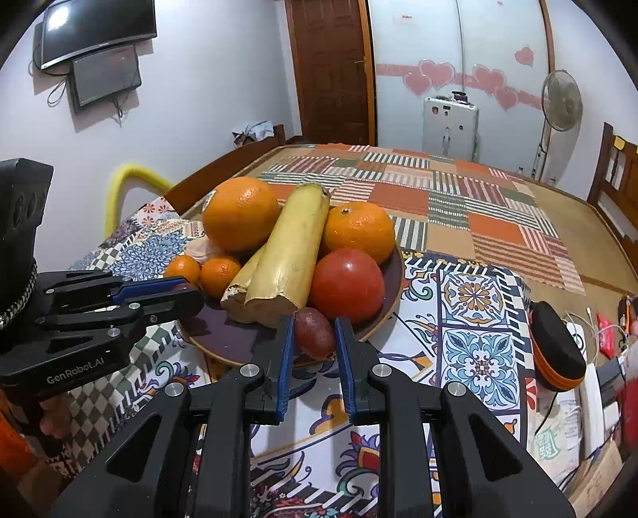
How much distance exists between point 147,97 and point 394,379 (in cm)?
160.6

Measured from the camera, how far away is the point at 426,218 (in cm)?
59.7

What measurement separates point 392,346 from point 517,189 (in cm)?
104.9

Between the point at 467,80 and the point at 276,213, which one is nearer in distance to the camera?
the point at 276,213

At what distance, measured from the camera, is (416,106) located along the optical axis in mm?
1477

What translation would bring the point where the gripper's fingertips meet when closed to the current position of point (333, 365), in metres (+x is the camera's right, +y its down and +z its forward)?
(0.013, 0.030, 0.023)

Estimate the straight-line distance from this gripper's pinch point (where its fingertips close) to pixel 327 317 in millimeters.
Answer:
23

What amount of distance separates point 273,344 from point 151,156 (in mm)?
1491

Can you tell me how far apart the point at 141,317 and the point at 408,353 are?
16.6cm

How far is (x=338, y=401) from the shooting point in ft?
0.44

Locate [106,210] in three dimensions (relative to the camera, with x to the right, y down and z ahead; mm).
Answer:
(-1044, -272, 907)

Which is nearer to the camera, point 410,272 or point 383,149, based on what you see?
point 410,272

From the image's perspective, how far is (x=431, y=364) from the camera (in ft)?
0.47

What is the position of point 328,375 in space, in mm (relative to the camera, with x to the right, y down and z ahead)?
(11, 72, 148)

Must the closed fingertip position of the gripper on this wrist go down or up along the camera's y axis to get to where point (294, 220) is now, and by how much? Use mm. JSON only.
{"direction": "up", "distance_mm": 65}

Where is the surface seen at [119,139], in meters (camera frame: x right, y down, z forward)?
(-0.997, -0.649, 0.863)

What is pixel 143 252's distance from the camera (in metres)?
0.29

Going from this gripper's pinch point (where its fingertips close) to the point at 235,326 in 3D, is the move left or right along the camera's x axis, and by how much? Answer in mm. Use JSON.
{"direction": "left", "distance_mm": 57}

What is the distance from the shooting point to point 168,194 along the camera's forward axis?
27.05 inches

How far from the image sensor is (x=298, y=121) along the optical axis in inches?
98.02

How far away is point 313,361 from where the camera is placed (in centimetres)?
12.9

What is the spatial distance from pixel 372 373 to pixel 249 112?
226.1cm

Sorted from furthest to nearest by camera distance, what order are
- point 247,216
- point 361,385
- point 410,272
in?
point 410,272
point 247,216
point 361,385

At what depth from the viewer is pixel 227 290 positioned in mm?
167

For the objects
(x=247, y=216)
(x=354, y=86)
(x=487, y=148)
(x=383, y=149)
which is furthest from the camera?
(x=354, y=86)

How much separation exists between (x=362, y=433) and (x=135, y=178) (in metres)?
1.45

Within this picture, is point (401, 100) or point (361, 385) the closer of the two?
point (361, 385)
